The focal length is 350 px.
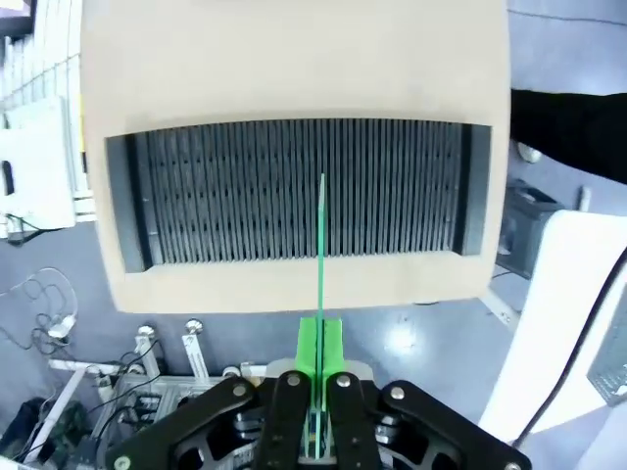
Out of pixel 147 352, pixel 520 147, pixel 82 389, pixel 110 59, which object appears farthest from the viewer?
pixel 82 389

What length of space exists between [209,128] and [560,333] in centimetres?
77.2

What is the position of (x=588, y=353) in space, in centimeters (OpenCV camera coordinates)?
(68.9, 27.4, 65.2)

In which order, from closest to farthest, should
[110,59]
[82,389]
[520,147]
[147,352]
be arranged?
[110,59]
[520,147]
[147,352]
[82,389]

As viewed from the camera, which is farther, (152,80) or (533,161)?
(533,161)

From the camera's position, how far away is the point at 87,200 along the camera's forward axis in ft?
1.818

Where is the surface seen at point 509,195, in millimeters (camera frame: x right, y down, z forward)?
(734, -184, 1157)

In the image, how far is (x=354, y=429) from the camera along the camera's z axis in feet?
0.273

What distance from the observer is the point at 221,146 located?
1.314ft

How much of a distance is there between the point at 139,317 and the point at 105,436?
23.39 inches

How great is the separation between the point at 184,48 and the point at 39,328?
1.875 meters

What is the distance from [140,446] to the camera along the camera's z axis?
7.3 cm

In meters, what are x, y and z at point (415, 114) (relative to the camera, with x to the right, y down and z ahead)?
(0.136, -0.172, 0.427)

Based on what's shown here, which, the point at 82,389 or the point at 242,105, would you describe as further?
the point at 82,389

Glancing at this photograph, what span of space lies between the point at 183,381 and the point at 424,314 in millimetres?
1207

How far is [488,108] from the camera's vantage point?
1.403 ft

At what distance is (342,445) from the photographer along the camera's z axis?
3.07 inches

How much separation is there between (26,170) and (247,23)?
1.611 ft

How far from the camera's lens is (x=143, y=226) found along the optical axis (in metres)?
0.414

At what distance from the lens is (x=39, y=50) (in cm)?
43.9

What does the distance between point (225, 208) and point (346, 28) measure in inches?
10.81

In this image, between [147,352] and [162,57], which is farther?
[147,352]

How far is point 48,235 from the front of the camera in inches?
51.83
